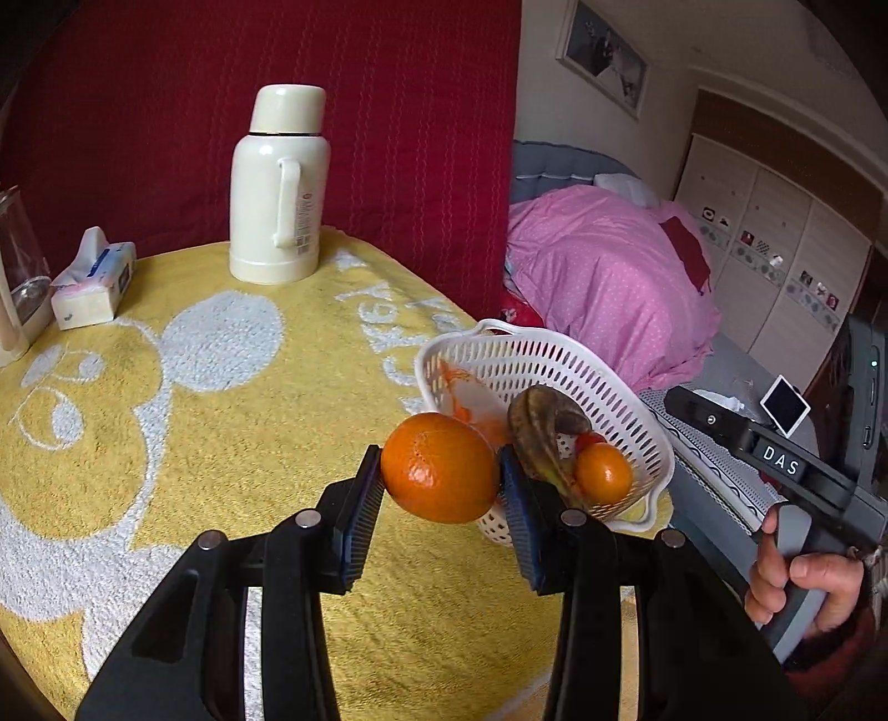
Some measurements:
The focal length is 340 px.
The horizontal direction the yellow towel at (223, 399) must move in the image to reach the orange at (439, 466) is right.
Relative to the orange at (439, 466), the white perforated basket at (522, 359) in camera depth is farther.
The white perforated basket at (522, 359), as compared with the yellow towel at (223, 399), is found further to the right in the image.
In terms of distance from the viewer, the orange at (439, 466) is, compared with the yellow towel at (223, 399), closer.
